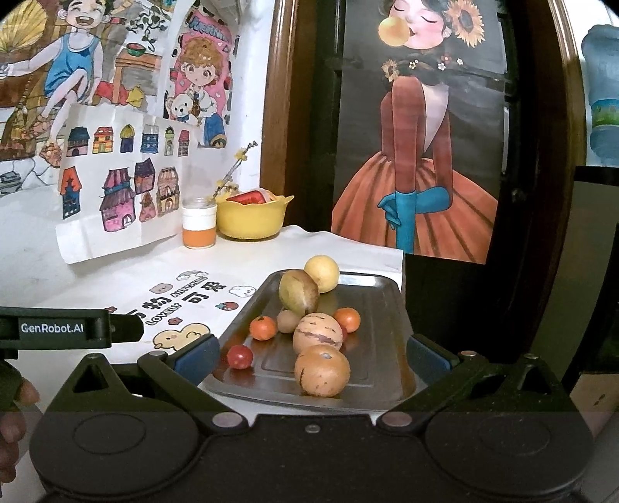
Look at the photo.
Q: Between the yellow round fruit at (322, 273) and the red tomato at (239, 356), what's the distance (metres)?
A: 0.192
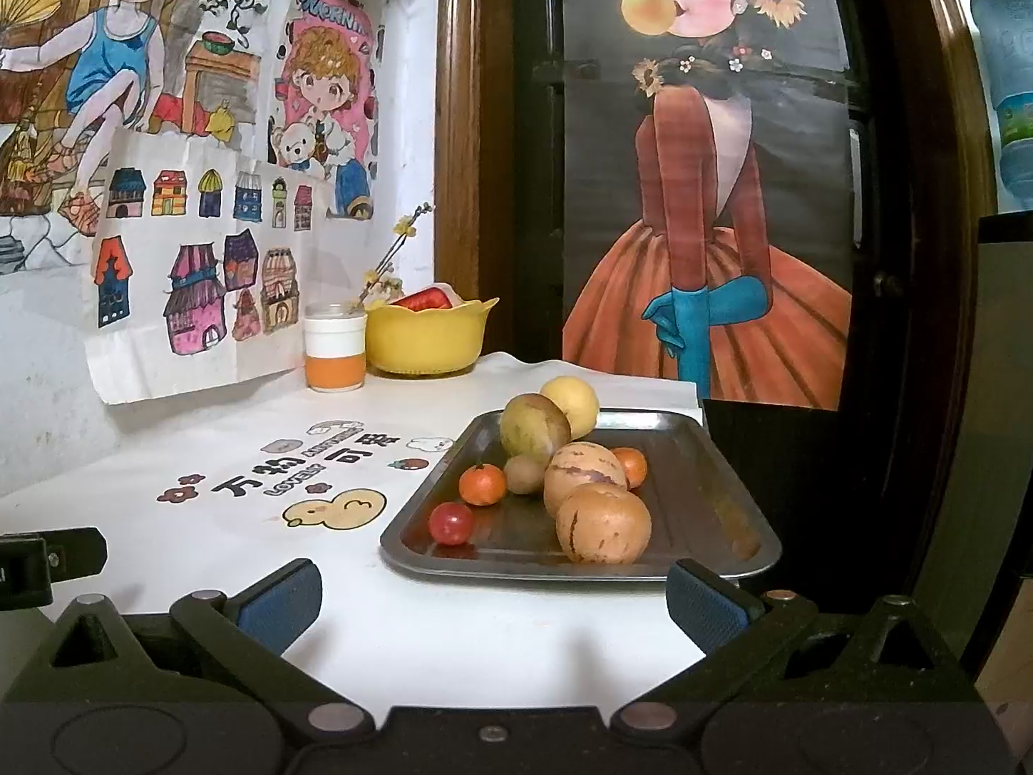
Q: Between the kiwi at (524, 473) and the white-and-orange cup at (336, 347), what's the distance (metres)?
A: 0.383
